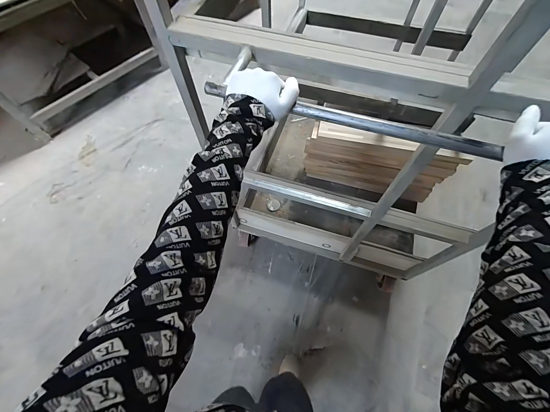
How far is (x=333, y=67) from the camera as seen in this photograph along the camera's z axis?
1.606ft

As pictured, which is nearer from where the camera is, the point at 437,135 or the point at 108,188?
the point at 437,135

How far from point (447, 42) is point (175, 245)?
1.398 meters

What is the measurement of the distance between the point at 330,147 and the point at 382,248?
51.3cm

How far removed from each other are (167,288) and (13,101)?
88.86 inches

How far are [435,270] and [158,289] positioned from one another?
4.427 feet

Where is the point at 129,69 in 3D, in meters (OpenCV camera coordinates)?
(-1.159, -1.086, 2.054)

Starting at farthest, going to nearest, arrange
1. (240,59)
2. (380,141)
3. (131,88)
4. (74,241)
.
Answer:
(131,88), (74,241), (380,141), (240,59)

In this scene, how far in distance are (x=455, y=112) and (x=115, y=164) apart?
1976mm

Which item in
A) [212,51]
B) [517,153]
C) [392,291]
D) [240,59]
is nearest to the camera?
[517,153]

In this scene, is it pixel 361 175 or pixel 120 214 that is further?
pixel 120 214

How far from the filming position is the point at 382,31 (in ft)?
4.550

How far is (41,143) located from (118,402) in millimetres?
2453

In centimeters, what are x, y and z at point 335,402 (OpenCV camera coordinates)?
(27.4, 88.6, 116.2)

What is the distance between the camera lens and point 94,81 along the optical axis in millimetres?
1959

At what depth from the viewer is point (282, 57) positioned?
0.495 meters

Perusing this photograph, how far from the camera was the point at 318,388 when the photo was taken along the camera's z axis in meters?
1.189

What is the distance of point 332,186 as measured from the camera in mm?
1411

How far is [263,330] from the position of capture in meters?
1.286

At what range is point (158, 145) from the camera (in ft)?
6.294

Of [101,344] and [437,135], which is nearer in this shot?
[101,344]

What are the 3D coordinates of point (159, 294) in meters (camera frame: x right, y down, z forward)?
(-0.112, 0.086, 0.252)

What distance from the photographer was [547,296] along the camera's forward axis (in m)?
0.271
